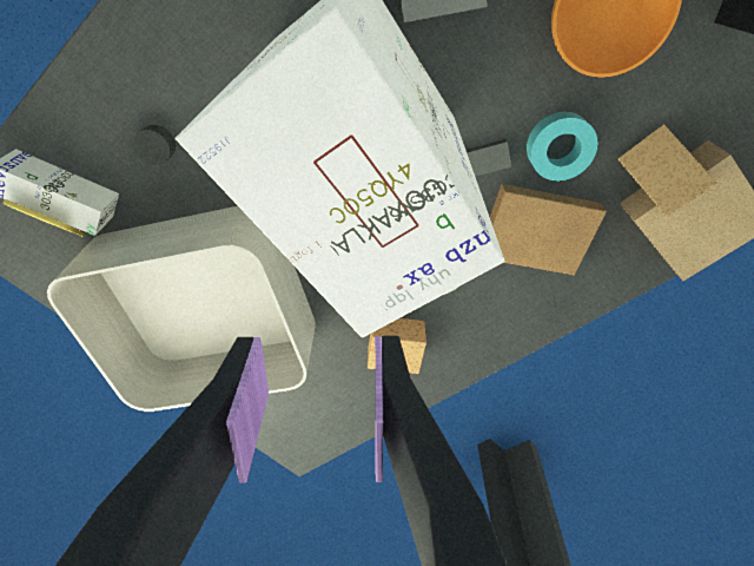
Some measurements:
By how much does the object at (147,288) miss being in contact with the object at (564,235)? 0.205 meters
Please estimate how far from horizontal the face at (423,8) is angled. 0 degrees
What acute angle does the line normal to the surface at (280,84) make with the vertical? 0 degrees
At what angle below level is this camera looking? 55 degrees
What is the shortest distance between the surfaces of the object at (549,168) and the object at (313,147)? 0.076 meters
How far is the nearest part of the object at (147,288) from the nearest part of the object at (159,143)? 0.064 meters
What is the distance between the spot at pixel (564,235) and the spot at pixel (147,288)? 0.470 meters
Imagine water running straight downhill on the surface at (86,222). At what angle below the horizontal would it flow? 0 degrees
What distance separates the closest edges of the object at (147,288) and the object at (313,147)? 0.115 meters
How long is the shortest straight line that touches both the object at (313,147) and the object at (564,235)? 0.086 meters
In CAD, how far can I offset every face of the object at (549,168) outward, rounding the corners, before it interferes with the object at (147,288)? 0.265 meters
